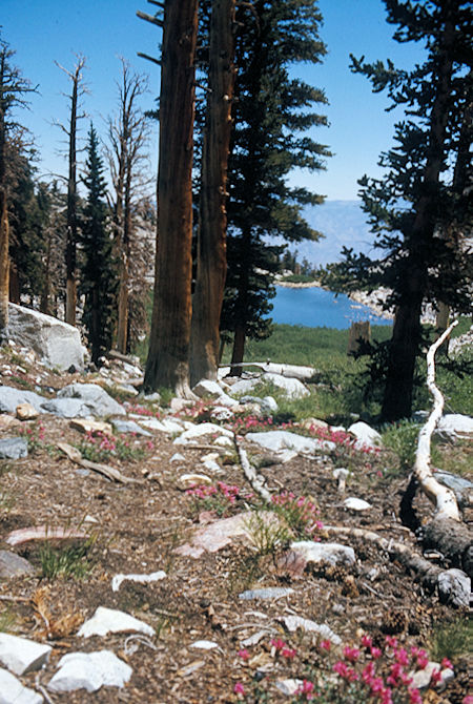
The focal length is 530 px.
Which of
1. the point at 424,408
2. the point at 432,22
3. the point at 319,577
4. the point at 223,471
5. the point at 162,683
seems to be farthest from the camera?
the point at 424,408

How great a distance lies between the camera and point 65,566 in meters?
3.17

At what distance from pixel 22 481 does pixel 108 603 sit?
1868mm

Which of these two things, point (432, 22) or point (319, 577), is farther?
point (432, 22)

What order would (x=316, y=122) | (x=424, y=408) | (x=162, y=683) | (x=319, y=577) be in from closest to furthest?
(x=162, y=683)
(x=319, y=577)
(x=424, y=408)
(x=316, y=122)

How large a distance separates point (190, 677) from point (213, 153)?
964cm

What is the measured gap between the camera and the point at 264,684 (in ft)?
7.82

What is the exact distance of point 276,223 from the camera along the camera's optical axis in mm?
14641

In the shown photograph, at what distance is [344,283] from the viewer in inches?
363

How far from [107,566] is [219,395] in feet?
21.1

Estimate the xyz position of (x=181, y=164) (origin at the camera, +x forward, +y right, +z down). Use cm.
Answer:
(876, -91, -308)

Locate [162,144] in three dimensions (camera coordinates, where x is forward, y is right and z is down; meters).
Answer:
(8.78, -1.22, -3.42)

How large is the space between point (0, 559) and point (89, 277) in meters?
26.8

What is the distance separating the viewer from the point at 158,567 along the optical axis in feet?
11.5

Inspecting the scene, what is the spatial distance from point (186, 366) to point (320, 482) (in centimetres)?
476

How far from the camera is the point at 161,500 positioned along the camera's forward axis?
4.74 m

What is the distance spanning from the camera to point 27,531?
3.57 metres

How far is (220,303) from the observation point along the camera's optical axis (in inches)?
436

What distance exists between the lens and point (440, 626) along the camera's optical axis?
291 centimetres

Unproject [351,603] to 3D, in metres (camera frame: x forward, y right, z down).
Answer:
(3.11, 0.67, 1.47)

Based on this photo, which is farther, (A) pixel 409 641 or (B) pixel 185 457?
(B) pixel 185 457

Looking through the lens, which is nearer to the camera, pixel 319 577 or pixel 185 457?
pixel 319 577

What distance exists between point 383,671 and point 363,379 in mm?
10722
